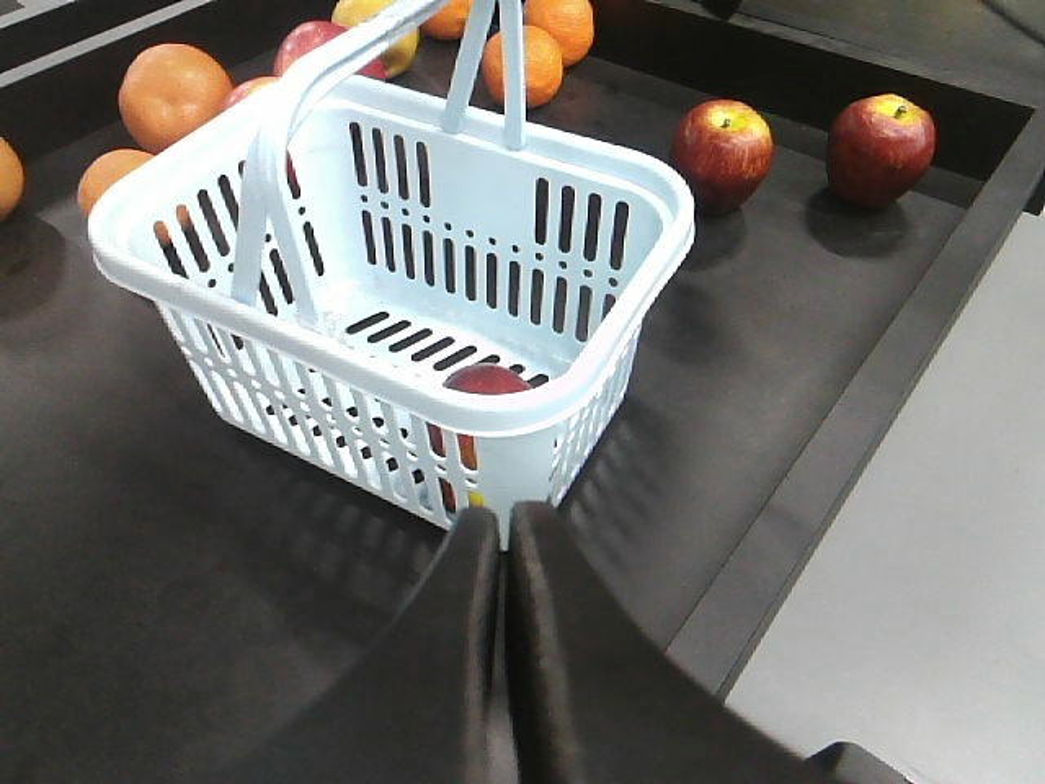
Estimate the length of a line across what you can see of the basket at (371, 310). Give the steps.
Physical size ≈ 24.1 cm
Edge pixels: (243, 428), (566, 133)
Size in pixels = √((566 - 243)² + (428 - 133)²) = 437 px
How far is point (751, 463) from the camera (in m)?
0.468
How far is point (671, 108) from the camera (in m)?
0.754
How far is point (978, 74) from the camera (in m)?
0.754
